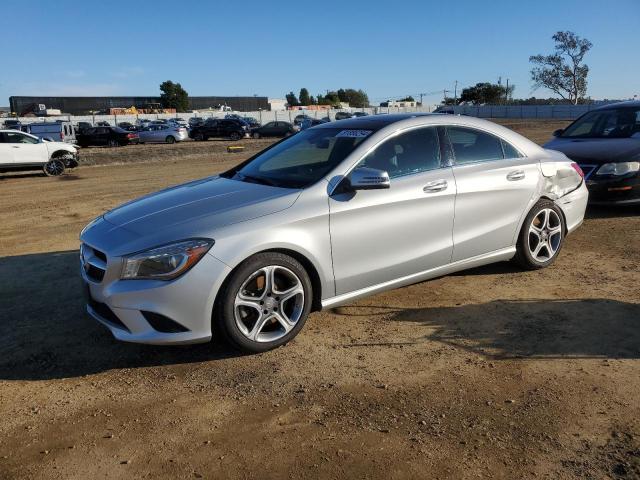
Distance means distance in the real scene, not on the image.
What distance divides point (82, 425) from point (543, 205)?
4480mm

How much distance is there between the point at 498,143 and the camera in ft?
17.6

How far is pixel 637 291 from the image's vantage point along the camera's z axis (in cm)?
500

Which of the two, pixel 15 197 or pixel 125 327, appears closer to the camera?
pixel 125 327

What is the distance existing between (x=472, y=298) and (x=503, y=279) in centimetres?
67

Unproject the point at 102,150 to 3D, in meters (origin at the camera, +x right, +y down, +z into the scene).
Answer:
(-10.54, -4.34, 27.36)

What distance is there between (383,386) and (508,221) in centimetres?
246

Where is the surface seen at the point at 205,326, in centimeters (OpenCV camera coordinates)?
(-75, 57, 370)

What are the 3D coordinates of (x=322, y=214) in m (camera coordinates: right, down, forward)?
(0.02, -0.18, 4.08)

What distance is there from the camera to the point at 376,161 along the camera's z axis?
4.50 metres

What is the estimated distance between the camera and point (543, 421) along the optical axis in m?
3.07

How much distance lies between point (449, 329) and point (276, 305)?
1366 mm

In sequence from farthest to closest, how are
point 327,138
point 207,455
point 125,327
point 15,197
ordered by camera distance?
1. point 15,197
2. point 327,138
3. point 125,327
4. point 207,455

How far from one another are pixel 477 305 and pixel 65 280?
4.05m

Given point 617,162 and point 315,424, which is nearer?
point 315,424

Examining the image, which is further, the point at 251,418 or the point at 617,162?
the point at 617,162

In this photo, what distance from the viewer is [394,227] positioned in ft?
14.5

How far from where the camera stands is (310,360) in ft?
12.8

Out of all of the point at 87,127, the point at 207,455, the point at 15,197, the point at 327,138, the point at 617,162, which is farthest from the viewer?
the point at 87,127

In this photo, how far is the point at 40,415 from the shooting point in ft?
10.8

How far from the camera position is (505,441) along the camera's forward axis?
289 centimetres

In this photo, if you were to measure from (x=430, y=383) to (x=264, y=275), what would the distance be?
1303 millimetres

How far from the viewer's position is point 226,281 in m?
3.73
